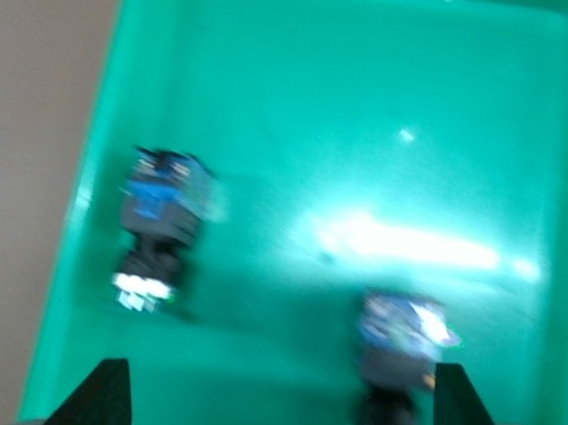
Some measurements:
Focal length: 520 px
sideways offset the matching green plastic tray at column 400, row 101 vs gripper
A rough figure will do.
5 centimetres to the right

If we only count the gripper's forward direction, how far is the matching green plastic tray at column 400, row 101 from the fingertips? A rough figure will do.
12 centimetres

Determine the vertical component, in the gripper camera image, of the matching green plastic tray at column 400, row 101's offset from the gripper's pointing line. A rough figure will do.
9 centimetres up

